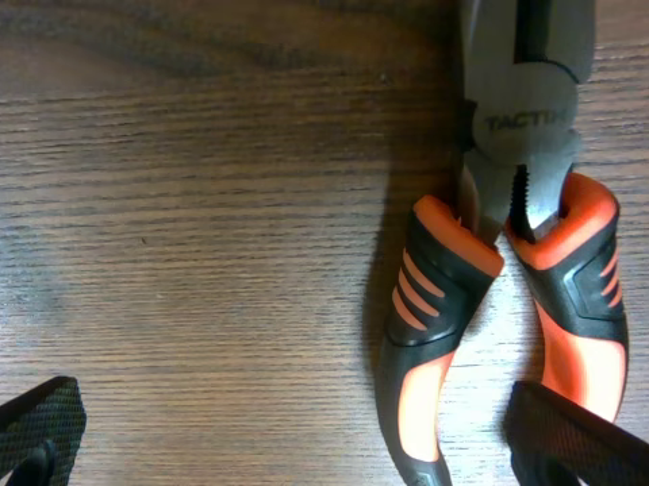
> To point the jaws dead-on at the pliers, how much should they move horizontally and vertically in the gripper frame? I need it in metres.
0.034 right, 0.072 up
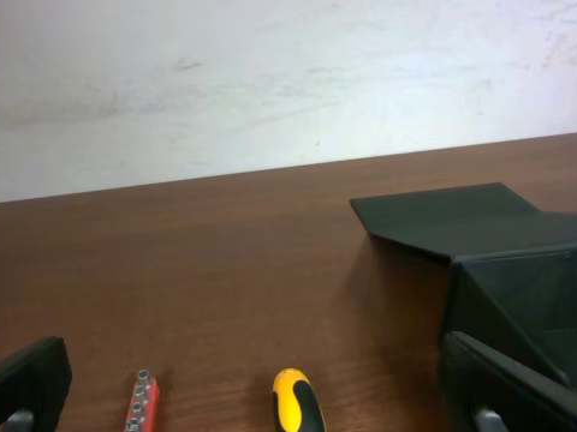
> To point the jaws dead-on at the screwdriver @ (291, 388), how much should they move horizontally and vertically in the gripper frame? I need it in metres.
0.023 right, 0.135 down
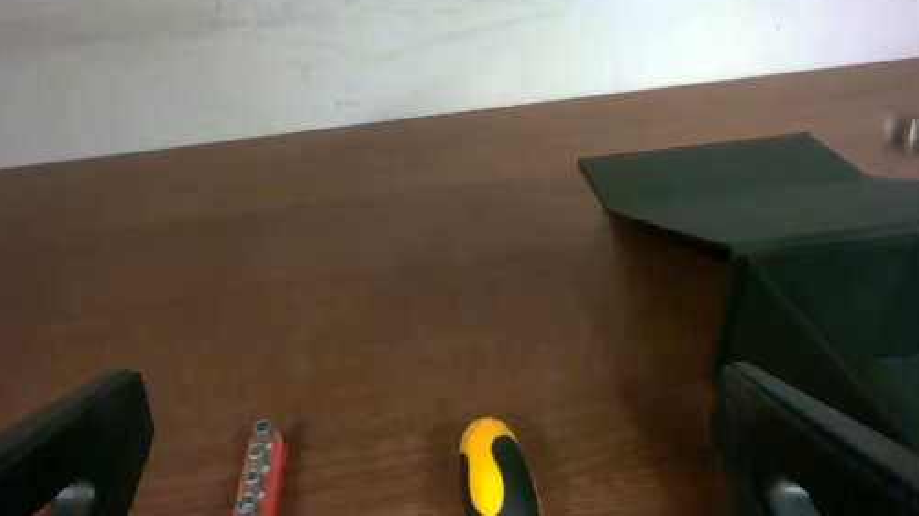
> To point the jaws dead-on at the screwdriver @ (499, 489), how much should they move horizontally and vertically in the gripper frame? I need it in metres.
0.026 right, 0.136 down
